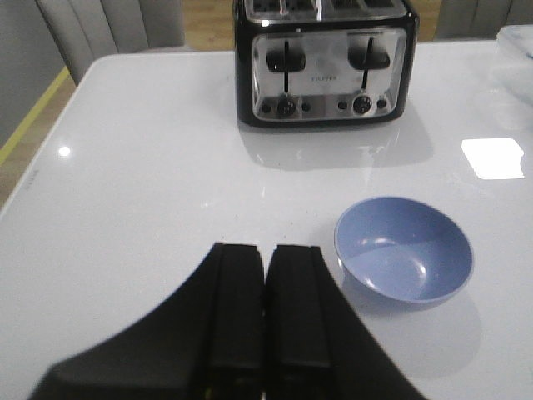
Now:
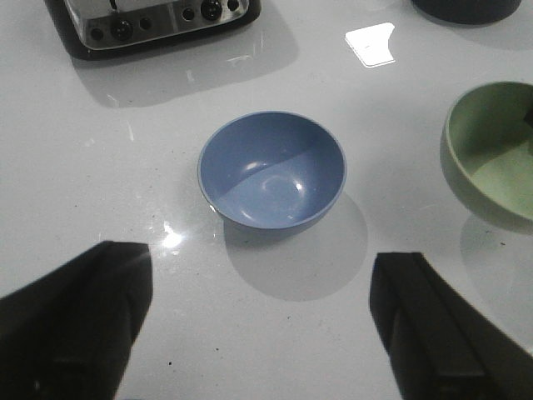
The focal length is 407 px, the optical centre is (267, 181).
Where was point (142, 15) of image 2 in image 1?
[305, 100]
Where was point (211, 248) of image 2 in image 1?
hidden
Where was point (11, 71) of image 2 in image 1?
[191, 122]
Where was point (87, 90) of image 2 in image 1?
[246, 149]
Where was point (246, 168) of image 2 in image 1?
[375, 241]
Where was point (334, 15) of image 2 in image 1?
[470, 127]
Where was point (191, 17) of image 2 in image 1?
[344, 108]
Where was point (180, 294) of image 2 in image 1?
hidden
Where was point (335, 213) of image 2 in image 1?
[451, 304]
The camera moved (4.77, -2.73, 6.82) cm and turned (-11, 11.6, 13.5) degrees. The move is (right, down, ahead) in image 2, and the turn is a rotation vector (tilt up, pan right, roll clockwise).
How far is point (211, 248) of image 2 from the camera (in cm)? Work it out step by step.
Same point in image 1: hidden, so can't triangulate
Estimated depth ≈ 38.3 cm
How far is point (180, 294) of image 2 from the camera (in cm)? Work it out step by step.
Same point in image 1: hidden, so can't triangulate
Estimated depth ≈ 35.8 cm
